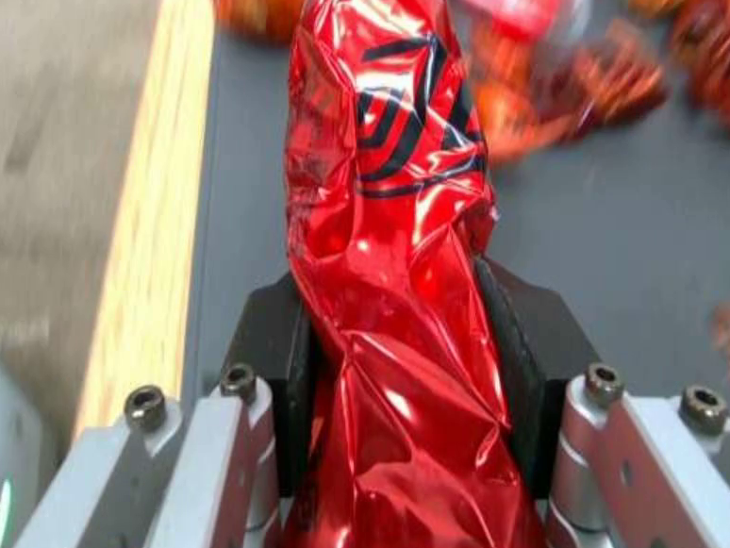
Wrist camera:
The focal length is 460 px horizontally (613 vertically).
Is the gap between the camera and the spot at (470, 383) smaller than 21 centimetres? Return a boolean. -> true
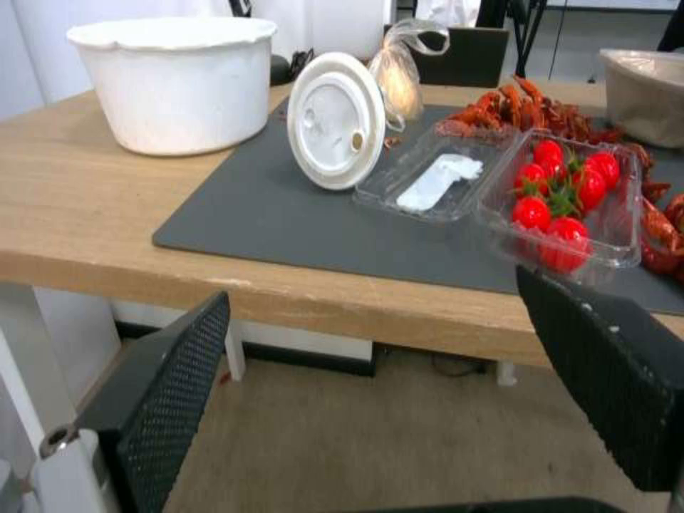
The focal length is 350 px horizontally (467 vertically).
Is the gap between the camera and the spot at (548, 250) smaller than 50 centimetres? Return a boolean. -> true
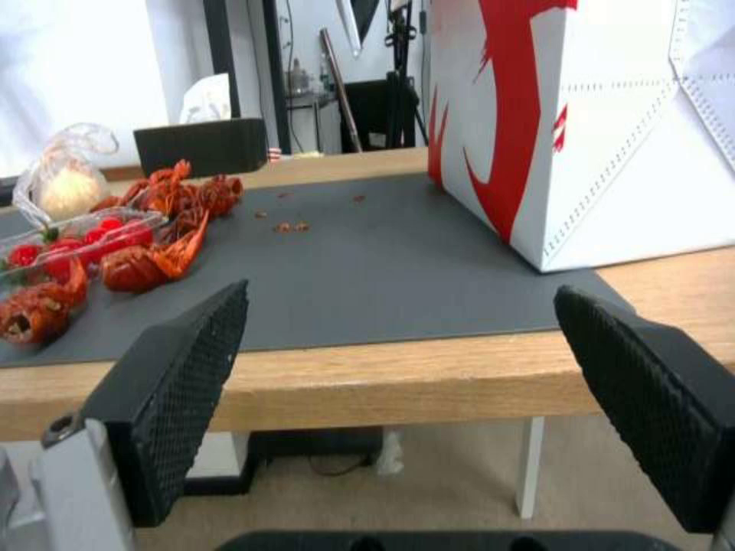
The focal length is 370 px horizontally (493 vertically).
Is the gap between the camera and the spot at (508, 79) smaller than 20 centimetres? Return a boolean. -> false
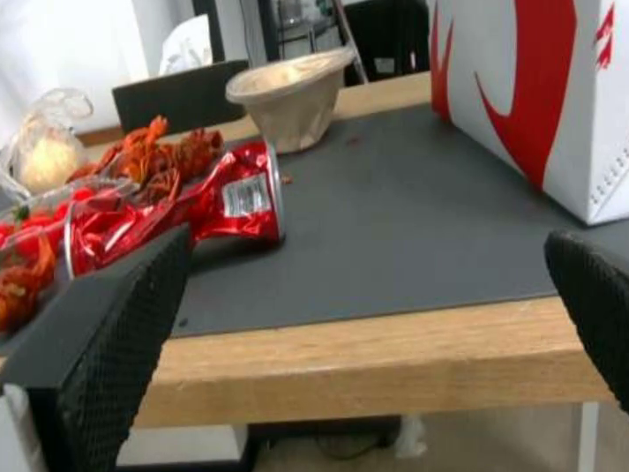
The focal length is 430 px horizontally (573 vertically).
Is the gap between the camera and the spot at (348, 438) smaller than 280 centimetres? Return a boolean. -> true
